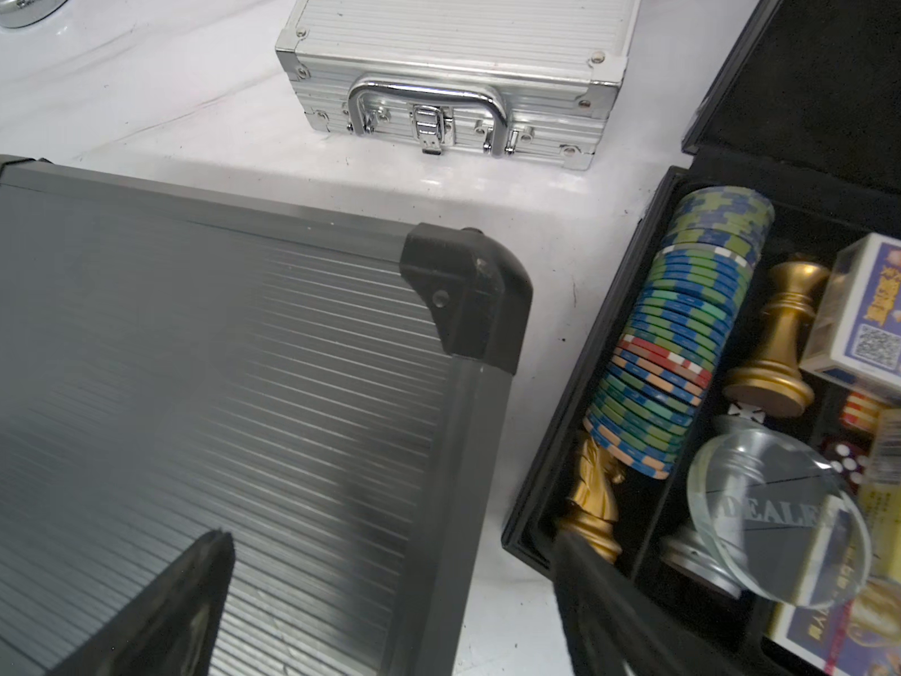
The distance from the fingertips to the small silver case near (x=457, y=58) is 0.23 m.
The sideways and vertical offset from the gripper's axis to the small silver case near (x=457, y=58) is 0.03 m right and 0.12 m up.
